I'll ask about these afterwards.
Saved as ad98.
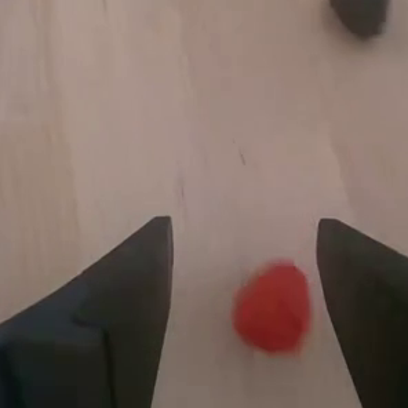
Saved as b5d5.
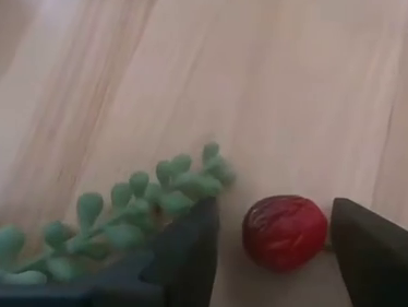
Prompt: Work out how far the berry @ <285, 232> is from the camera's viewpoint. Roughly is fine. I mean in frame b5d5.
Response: 91 mm

